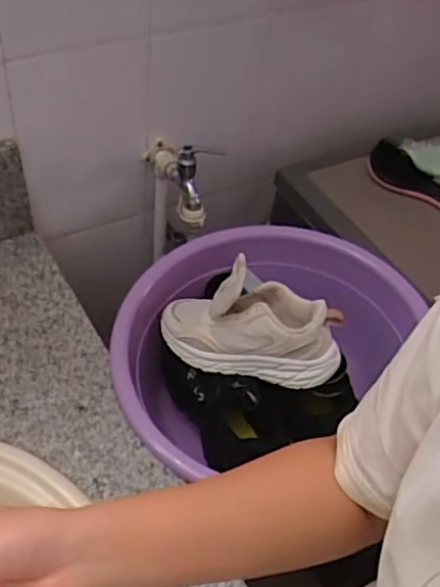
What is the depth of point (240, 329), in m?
0.745
